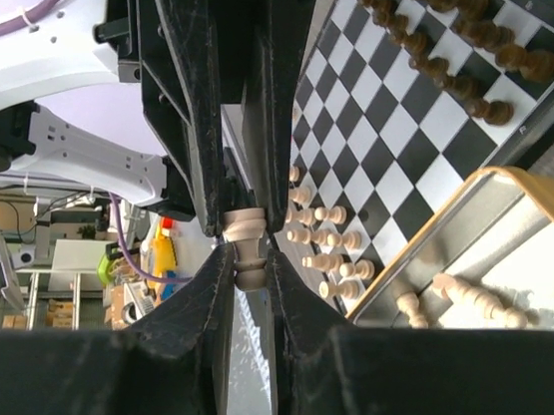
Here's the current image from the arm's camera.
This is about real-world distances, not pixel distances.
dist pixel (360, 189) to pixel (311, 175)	8.7 centimetres
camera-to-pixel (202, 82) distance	13.9 centimetres
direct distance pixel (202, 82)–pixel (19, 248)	105.1 centimetres
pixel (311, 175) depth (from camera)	46.2 centimetres
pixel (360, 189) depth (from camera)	38.5 centimetres
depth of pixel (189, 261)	91.0 centimetres
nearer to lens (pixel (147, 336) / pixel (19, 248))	pixel (147, 336)
